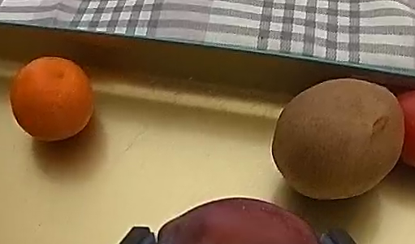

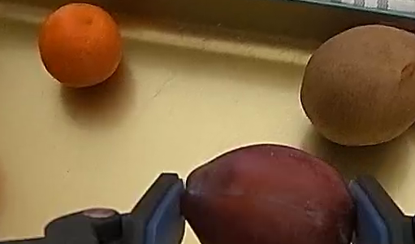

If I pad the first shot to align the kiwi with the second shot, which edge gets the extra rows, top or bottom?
bottom
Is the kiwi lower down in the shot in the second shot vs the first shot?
no
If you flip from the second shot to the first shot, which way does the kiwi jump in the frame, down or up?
down
